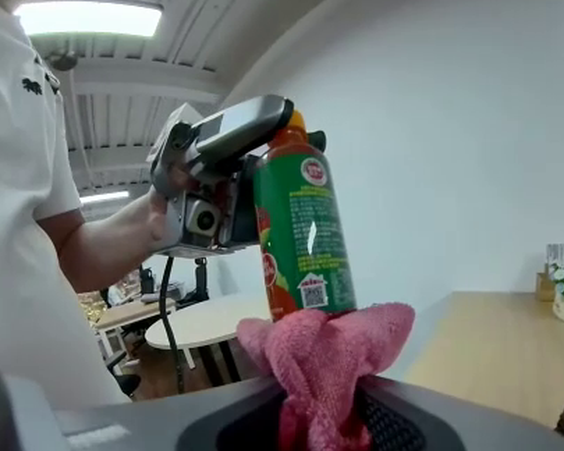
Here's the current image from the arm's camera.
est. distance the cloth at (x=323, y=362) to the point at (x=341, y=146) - 123 centimetres
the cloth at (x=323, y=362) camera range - 7 centimetres
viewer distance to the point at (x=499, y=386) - 19 centimetres
